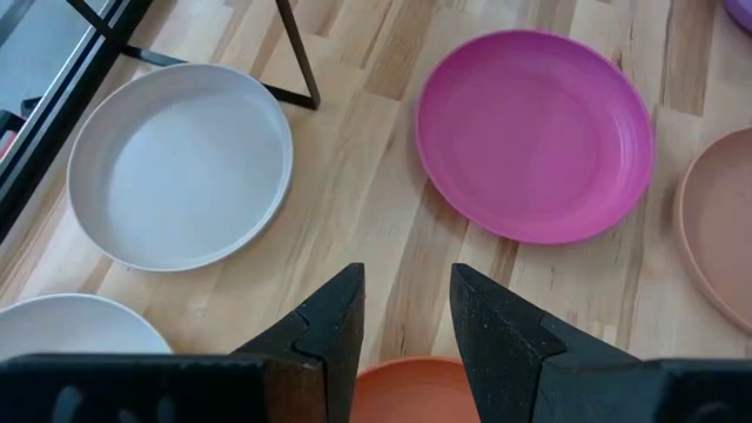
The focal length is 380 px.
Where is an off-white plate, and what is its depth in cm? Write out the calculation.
Pixel: (178, 166)
Opposite edges: (76, 215), (285, 120)
Apparent size = √((285 − 76)² + (215 − 120)²) = 230 px
True size ≈ 18.6 cm
Depth = focal length × true size / apparent size = 380 × 18.6 / 230 = 30.7 cm
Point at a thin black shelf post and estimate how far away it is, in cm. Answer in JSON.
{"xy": [301, 59], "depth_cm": 28.0}
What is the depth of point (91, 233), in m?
0.30
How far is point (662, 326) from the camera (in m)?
0.29
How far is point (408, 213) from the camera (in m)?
0.32
